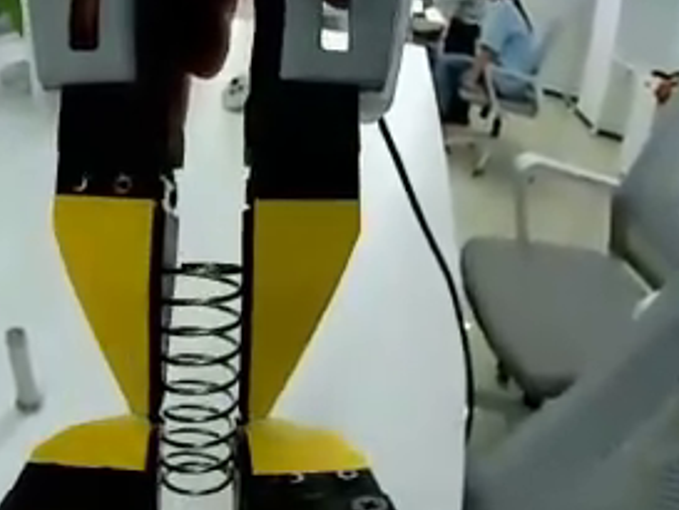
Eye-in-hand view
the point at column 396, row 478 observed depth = 11.0 inches
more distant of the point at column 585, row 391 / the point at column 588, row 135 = the point at column 588, row 135
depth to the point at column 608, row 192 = 45.4 inches
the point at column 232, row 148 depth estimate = 25.9 inches
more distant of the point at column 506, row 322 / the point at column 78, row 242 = the point at column 506, row 322
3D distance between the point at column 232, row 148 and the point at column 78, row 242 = 23.2 inches
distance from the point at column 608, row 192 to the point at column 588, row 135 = 135.1 inches
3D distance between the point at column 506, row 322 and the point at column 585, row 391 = 26.7 inches
